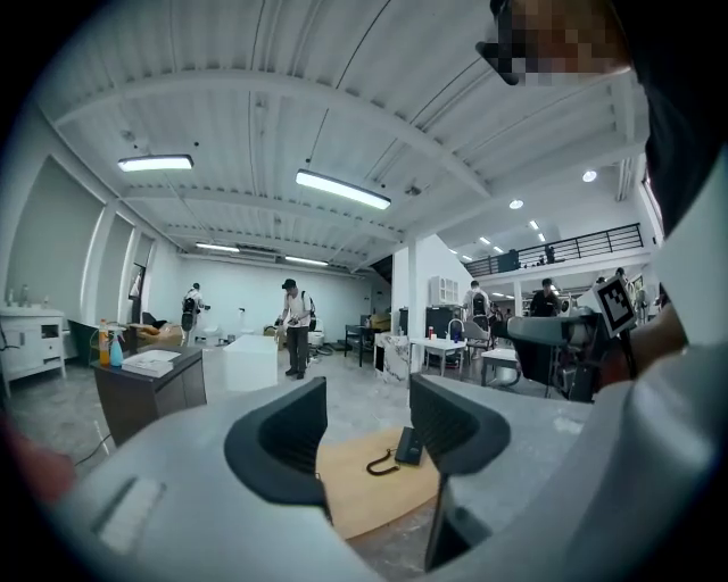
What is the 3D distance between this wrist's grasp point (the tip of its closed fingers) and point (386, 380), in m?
3.007

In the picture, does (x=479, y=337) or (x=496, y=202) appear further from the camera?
(x=479, y=337)

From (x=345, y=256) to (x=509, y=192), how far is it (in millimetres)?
4050

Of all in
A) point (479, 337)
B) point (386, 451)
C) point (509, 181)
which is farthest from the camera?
point (479, 337)

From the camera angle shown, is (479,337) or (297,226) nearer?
(479,337)

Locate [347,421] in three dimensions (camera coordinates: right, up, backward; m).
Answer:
(-0.205, -1.347, -1.572)

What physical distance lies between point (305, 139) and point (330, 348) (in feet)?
16.395

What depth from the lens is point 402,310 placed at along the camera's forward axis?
3.550 m

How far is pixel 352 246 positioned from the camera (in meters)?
4.360

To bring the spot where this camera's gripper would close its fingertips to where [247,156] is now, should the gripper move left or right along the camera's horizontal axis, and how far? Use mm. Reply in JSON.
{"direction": "left", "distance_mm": 1428}

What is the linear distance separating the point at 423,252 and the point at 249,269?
478.1 cm

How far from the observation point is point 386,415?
1719 mm

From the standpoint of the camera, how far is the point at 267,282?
4740 mm

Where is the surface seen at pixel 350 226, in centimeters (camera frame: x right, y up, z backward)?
(-28.9, 123.5, -298.9)

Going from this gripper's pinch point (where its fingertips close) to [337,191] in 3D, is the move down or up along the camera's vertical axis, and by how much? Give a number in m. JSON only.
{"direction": "up", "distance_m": 1.268}

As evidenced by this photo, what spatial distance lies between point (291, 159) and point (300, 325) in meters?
2.427

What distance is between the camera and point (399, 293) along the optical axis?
3946 mm

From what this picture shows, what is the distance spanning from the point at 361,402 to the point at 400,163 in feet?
9.784

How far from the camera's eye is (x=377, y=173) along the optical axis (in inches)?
74.37

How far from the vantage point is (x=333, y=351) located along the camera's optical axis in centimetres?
482.3

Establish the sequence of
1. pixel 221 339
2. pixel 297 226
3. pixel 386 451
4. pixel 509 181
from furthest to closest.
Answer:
pixel 221 339 > pixel 297 226 > pixel 509 181 > pixel 386 451

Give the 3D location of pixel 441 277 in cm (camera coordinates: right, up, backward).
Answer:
(197.8, 43.7, -429.7)

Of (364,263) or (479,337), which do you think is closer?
(479,337)

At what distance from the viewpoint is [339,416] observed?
1.650 m

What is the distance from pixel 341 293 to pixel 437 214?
12.907ft

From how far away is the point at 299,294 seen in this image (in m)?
2.771

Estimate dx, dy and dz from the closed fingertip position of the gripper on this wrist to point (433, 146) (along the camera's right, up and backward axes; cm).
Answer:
(65.0, 151.3, -119.6)
